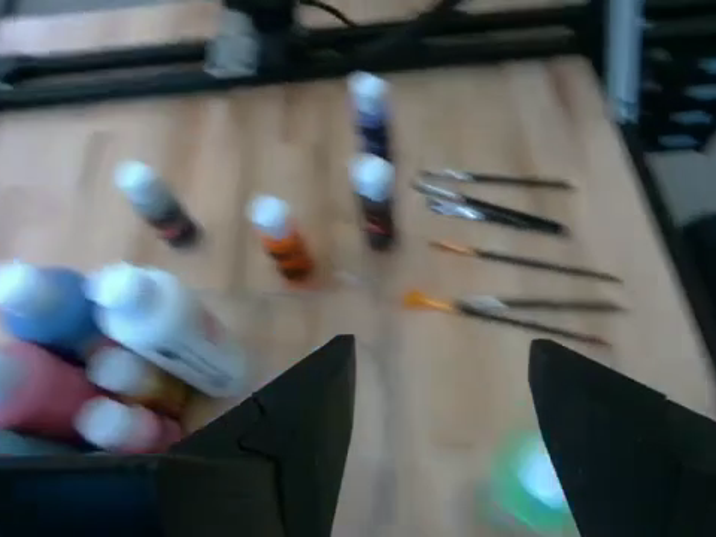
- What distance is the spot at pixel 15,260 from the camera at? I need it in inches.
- About 20.0 inches
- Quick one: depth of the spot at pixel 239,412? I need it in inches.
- About 2.9 inches
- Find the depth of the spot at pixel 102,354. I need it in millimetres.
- About 326 millimetres
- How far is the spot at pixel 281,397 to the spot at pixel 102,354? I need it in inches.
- About 11.6 inches
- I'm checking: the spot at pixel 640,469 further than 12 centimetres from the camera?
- No
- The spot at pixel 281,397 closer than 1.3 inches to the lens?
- No
